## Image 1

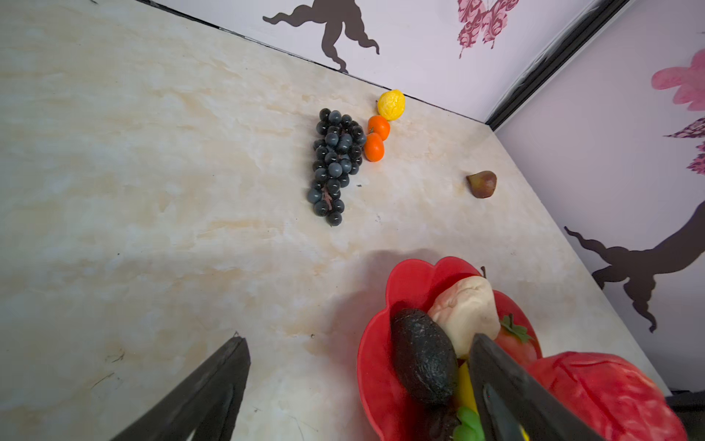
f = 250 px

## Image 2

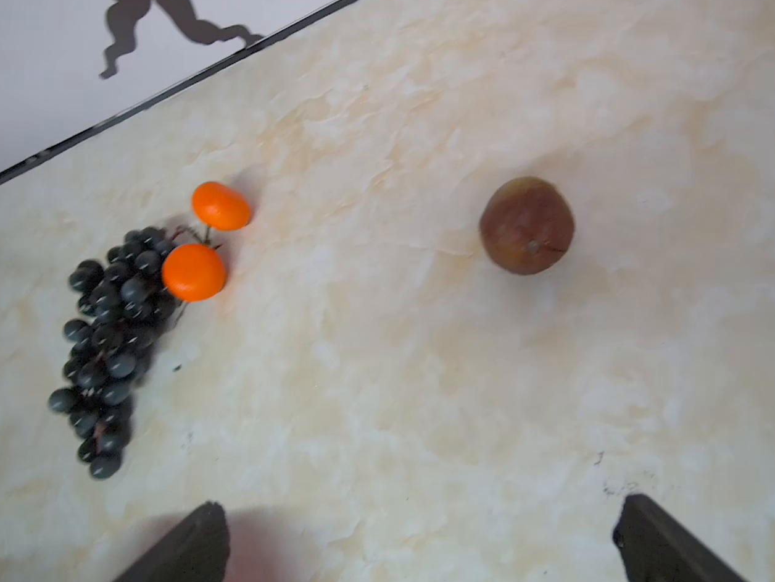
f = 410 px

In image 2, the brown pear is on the right.
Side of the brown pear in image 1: right.
